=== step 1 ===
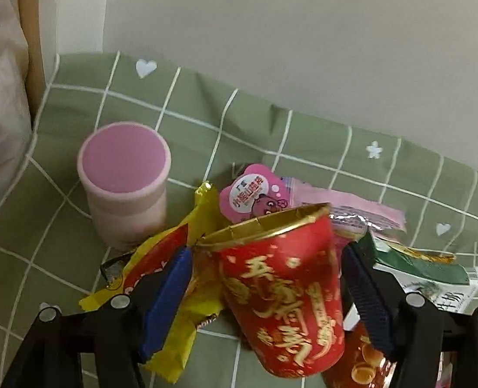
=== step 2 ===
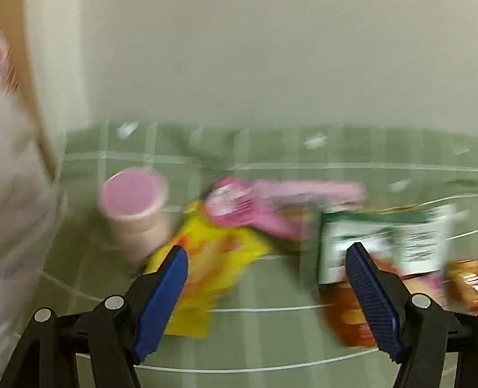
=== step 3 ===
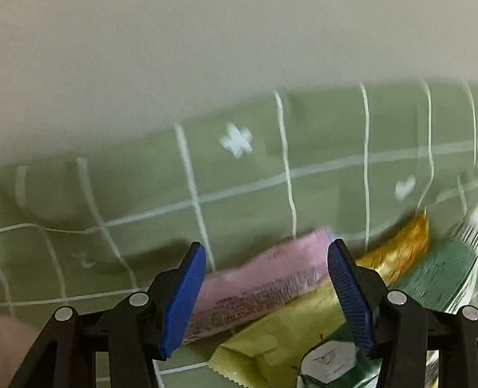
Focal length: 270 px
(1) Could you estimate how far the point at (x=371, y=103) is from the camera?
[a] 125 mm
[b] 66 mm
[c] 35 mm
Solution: a
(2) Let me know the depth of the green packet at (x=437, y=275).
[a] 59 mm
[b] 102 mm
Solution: b
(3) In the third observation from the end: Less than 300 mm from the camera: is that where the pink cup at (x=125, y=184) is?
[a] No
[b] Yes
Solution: b
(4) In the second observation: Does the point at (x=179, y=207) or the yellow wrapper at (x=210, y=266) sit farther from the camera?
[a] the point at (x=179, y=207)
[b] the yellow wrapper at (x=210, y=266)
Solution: a
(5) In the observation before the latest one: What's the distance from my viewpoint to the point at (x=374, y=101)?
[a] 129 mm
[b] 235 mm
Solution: b
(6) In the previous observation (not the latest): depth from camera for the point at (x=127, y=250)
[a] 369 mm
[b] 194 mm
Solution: b
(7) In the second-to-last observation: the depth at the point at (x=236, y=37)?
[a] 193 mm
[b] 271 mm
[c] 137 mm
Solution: a
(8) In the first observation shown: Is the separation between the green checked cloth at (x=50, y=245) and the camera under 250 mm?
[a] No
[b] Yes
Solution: b
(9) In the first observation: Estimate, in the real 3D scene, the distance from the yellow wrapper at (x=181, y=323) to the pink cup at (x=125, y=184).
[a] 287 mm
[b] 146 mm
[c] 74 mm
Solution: c
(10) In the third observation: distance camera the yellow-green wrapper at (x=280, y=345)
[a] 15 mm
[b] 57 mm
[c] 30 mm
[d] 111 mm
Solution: d
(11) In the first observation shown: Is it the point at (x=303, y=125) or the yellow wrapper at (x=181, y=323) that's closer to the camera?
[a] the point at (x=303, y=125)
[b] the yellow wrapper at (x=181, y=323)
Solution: b
